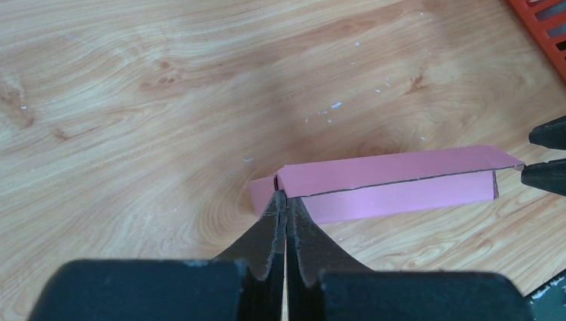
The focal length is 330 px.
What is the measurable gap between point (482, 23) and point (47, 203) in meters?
0.366

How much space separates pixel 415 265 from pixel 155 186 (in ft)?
0.661

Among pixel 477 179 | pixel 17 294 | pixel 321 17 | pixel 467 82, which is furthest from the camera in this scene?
pixel 467 82

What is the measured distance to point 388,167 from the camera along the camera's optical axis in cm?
15.6

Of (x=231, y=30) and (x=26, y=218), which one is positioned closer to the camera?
(x=26, y=218)

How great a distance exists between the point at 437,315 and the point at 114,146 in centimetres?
22.1

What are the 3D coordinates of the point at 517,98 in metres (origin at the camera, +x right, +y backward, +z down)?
(0.213, -0.291, -0.056)

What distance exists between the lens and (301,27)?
24.9 centimetres

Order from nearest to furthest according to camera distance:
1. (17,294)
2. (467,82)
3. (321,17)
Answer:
(17,294) < (321,17) < (467,82)

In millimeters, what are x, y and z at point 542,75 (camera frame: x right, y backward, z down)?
(244, -300, -80)

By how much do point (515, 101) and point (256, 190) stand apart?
25.1 centimetres

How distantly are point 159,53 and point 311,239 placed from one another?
0.608ft

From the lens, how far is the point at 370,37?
0.262m

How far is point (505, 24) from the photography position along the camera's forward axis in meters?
0.295

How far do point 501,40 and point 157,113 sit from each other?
0.302 meters

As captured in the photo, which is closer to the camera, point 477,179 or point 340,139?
point 477,179

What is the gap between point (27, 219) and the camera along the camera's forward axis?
0.198 m

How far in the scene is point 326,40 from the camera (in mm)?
253

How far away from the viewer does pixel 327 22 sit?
0.254m

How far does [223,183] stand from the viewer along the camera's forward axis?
0.226m

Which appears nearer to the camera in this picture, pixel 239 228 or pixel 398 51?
pixel 239 228

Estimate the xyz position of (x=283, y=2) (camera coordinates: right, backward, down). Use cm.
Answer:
(0.0, -24.7, -11.9)

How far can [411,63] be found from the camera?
26.9 centimetres
